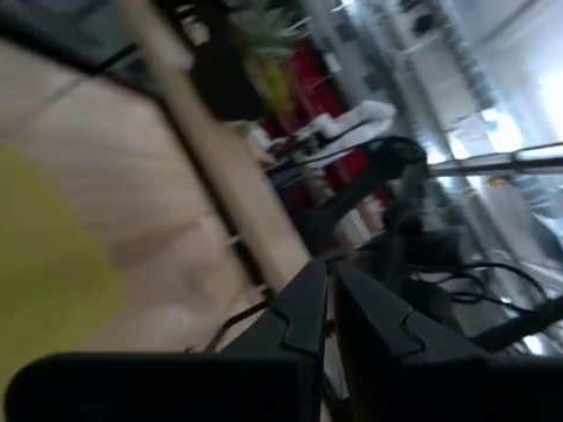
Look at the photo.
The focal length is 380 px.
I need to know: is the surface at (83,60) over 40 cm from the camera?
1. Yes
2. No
1.
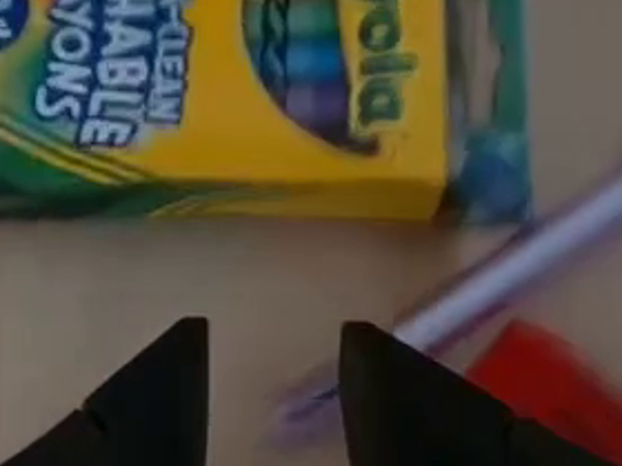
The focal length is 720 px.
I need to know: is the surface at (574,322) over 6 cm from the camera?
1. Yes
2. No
1.
